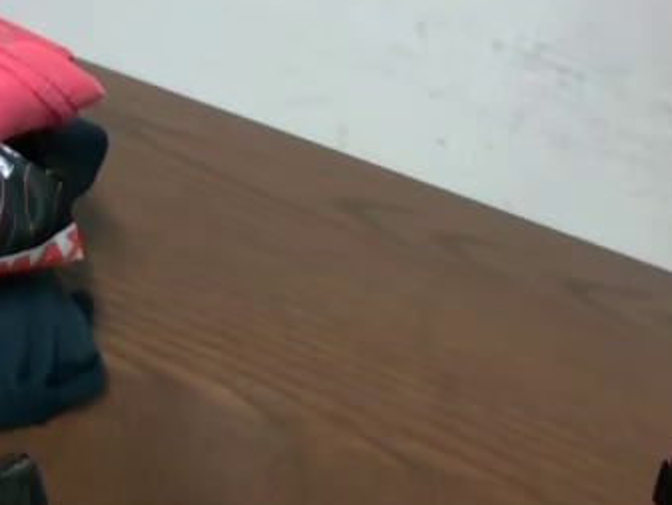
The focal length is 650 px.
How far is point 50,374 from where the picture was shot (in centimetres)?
27.2

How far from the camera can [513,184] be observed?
23.61 inches

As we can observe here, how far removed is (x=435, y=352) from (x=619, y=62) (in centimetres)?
31.1

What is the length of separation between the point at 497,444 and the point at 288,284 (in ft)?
0.525

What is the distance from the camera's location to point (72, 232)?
0.265m

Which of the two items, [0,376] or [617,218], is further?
[617,218]

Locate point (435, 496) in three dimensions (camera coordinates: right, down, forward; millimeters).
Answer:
(48, 117, 311)

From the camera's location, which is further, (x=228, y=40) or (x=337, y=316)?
(x=228, y=40)

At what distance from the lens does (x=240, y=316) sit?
0.377 m

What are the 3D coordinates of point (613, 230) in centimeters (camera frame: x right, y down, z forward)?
(26.2, -2.1, 60.4)

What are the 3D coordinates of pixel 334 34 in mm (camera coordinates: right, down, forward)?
(-1, -189, 565)

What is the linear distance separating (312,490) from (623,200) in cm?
43.3

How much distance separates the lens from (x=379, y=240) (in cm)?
49.9

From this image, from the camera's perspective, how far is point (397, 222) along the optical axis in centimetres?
53.0

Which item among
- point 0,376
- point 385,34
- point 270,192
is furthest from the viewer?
point 385,34

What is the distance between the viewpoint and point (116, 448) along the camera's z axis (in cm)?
28.1

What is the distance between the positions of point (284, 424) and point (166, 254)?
5.66 inches

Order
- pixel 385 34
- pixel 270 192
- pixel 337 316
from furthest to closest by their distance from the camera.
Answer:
pixel 385 34 > pixel 270 192 > pixel 337 316

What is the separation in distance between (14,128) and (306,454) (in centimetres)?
18.9

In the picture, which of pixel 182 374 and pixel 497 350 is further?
pixel 497 350

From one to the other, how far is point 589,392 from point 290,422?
0.211 metres

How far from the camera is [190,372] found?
33.1 cm

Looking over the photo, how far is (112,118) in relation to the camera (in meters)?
0.531
